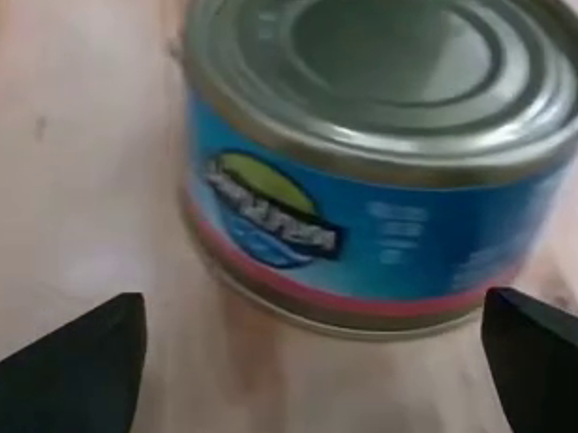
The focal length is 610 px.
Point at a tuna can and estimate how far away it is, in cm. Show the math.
Pixel: (393, 64)
Edges: (188, 97), (559, 175)
Size in the image = sqrt((559 - 188)**2 + (175 - 97)**2) = 379 px
Actual size ~ 6.4 cm
Depth = focal length * actual size / size in the image = 610 * 6.4 / 379 = 10.3 cm
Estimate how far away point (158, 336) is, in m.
0.12
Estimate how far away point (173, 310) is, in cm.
12.3
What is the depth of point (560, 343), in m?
0.08
